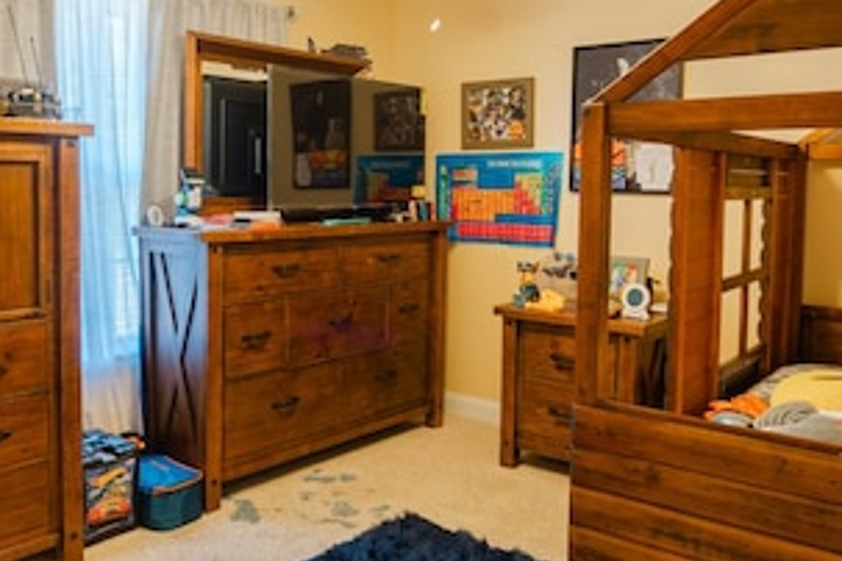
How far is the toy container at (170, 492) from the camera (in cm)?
290.4
